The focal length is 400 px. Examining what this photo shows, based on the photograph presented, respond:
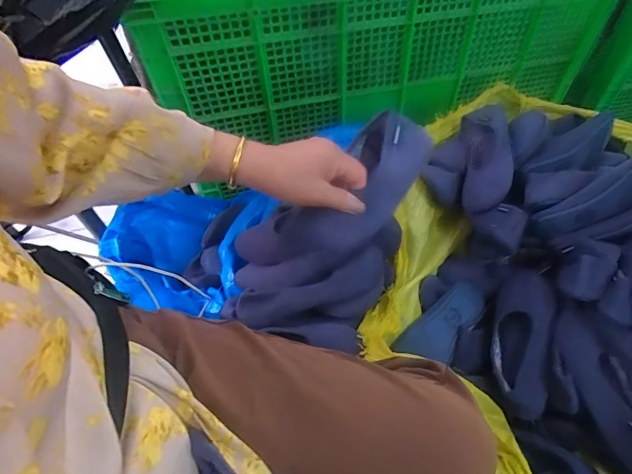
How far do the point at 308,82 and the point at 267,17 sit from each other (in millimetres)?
161

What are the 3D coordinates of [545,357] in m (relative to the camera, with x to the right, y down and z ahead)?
(0.396, 0.207, 0.655)

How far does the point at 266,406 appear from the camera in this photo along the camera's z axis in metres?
0.330

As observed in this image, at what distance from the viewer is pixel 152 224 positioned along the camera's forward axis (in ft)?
3.054

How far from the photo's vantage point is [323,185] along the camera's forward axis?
408mm

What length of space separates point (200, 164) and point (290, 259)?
0.349 meters

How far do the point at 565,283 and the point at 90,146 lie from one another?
72.1cm

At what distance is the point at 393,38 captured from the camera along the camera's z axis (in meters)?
0.816

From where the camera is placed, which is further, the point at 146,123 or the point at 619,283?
the point at 619,283

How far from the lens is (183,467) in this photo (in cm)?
29.4

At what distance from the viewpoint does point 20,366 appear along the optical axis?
179 mm

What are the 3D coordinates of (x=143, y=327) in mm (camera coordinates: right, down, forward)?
(-152, 81, 379)

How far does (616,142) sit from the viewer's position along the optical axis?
0.866 m

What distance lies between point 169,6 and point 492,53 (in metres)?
0.694

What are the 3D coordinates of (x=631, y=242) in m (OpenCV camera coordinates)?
(0.581, 0.009, 0.683)

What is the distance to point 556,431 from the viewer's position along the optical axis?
0.634 metres

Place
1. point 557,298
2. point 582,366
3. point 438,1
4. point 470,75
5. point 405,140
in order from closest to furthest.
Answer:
point 405,140 < point 582,366 < point 557,298 < point 438,1 < point 470,75

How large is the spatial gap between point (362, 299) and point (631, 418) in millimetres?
436

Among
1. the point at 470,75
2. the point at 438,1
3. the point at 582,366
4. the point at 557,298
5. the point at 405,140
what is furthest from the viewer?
the point at 470,75

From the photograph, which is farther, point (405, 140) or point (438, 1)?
point (438, 1)

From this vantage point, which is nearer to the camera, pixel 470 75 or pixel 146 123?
pixel 146 123

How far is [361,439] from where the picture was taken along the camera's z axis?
315 mm

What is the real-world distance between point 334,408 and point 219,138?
270mm
